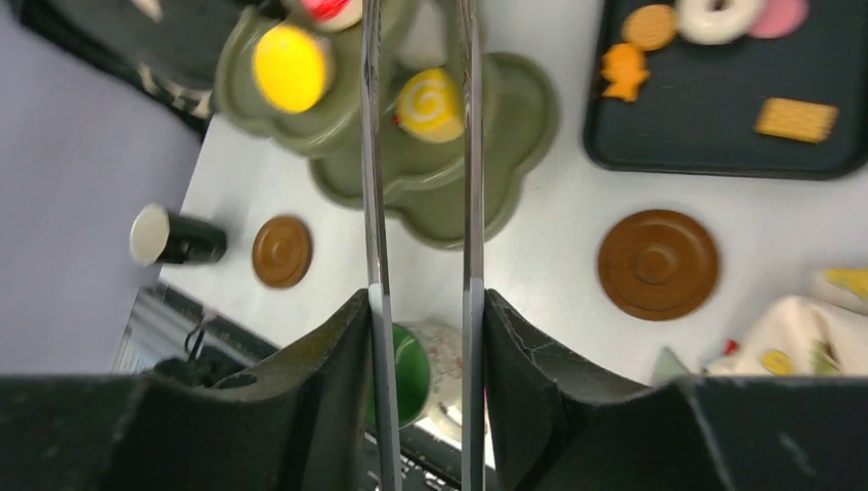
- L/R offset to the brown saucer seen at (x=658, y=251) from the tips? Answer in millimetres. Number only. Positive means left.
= -222
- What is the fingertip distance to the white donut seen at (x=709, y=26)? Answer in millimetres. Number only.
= 438
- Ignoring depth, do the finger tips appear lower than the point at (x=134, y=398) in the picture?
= no
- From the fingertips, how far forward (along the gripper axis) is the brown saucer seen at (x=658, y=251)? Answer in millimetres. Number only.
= 186
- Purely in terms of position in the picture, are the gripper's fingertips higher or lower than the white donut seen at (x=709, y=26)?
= lower
